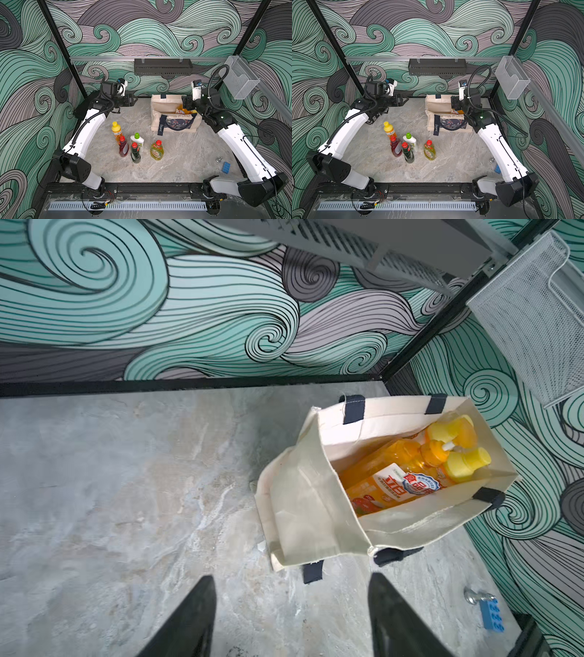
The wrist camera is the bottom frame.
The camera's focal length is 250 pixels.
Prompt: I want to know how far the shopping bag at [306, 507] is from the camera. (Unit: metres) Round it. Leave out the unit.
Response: 0.30

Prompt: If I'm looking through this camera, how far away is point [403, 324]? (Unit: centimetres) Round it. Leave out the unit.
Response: 69

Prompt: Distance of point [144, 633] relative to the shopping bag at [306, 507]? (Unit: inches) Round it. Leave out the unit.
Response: 10

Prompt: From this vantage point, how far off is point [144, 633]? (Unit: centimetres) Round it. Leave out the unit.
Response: 31

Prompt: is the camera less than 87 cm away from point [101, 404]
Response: Yes

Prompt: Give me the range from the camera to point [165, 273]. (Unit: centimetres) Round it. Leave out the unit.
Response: 35

